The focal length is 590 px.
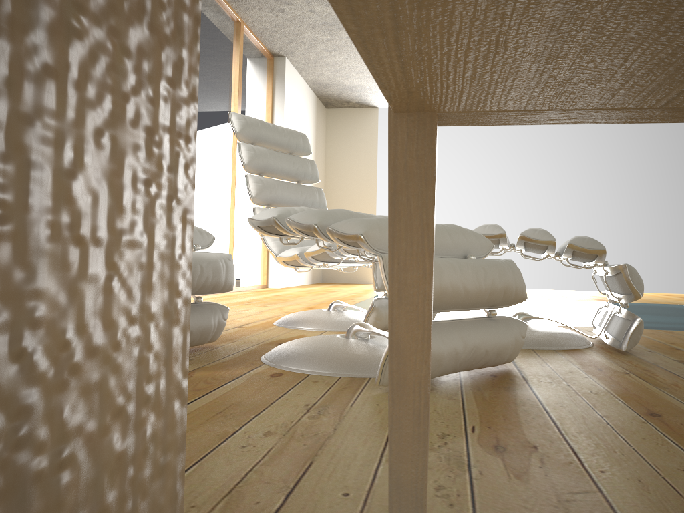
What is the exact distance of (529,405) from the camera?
1.20 m

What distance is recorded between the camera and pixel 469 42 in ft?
0.94

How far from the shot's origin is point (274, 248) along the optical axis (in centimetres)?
255

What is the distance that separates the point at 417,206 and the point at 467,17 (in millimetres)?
184

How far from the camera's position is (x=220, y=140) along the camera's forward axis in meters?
4.93

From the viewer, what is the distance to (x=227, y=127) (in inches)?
200

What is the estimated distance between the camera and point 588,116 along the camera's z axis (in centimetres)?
42

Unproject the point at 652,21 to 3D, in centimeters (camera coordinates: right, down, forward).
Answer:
(14, -9, 26)

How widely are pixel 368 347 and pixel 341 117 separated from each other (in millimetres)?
6999

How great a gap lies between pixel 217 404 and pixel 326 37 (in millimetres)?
5086

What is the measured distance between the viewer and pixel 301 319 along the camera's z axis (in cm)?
251

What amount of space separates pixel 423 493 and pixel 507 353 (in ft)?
3.82

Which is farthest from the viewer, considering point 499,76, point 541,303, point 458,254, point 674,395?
point 541,303

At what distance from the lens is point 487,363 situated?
4.91 ft

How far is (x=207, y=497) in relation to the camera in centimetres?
69

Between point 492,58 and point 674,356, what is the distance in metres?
1.98

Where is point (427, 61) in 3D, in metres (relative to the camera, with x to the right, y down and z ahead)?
(0.05, -0.09, 0.32)

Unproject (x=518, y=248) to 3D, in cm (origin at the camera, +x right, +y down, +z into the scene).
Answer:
(63, 4, 212)

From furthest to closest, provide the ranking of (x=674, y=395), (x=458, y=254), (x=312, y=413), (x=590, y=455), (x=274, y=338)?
(x=274, y=338) → (x=458, y=254) → (x=674, y=395) → (x=312, y=413) → (x=590, y=455)

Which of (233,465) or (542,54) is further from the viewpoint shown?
(233,465)

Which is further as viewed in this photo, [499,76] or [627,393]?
[627,393]

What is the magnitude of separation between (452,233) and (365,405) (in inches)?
23.8

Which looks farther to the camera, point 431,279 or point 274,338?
point 274,338
